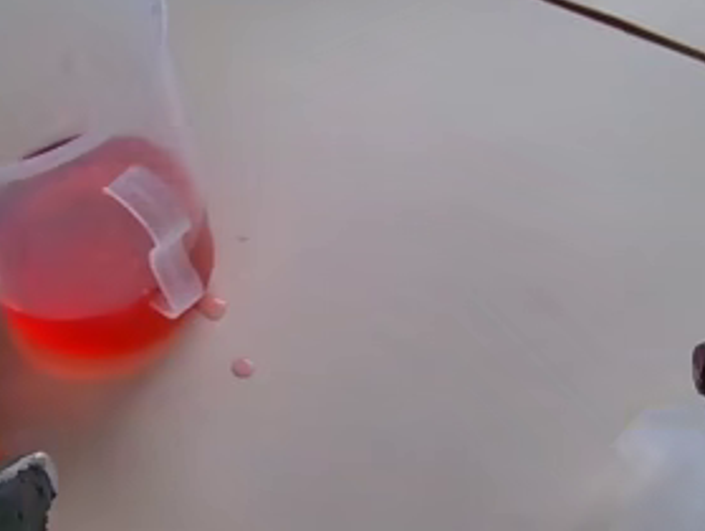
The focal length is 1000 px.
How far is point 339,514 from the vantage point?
248 mm

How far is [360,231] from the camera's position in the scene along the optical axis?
29.6 cm

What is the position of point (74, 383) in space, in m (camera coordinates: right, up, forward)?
(-0.076, -0.032, 0.267)

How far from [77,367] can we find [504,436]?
11.7 cm

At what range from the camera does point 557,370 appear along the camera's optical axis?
0.891ft

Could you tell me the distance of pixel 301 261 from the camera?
0.290 m

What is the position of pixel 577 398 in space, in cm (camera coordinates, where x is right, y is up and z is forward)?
(6.0, -3.6, 26.7)

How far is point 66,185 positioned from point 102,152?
0.011 metres

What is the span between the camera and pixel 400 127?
318 mm

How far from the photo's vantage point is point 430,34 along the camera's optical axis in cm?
34.0

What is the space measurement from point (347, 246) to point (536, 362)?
0.064m

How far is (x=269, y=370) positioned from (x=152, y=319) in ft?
0.112

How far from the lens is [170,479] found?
0.252 m

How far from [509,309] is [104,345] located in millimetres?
112

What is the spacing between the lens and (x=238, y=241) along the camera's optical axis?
0.961ft

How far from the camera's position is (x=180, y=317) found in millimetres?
277

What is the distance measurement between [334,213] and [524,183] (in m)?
0.057

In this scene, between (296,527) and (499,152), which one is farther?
(499,152)

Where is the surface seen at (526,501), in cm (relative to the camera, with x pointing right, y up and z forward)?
(4.4, -6.0, 25.1)
